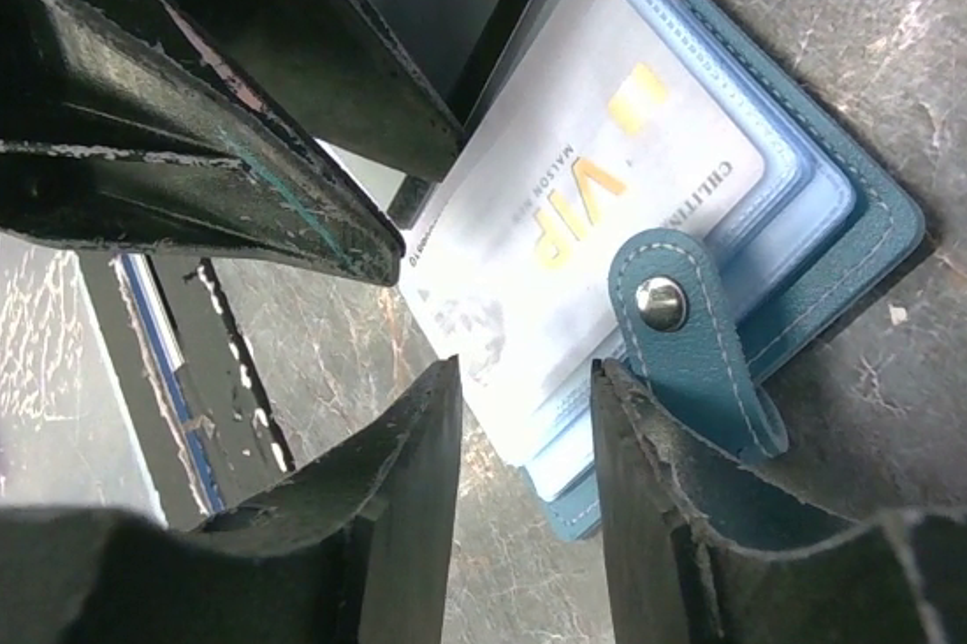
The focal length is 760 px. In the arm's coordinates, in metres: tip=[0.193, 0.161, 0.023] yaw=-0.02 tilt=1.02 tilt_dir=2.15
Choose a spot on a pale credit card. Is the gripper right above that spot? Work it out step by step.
Pale credit card: at (607, 153)
Spot straight below the gripper: (567, 365)
Offset right in the picture ~ 0.012 m
Offset up in the picture ~ 0.042 m
Picture right, in the arm's axes = (cos(yaw), sin(yaw)) = (cos(-0.02), sin(-0.02)) = (1.000, -0.020)
Picture up, in the arm's axes = (-sin(yaw), cos(yaw)) = (0.020, 1.000)
Move = offset right * picture right + offset up * picture up = 0.012 * (1.000, -0.020) + 0.042 * (0.020, 1.000) = (0.013, 0.042) m
Goal = tip + move = (0.193, 0.161) + (0.013, 0.042) = (0.206, 0.203) m
Distance to move = sqrt(0.013**2 + 0.042**2) = 0.044 m
Lined up (within 0.02 m)? 0.044 >= 0.02, so no
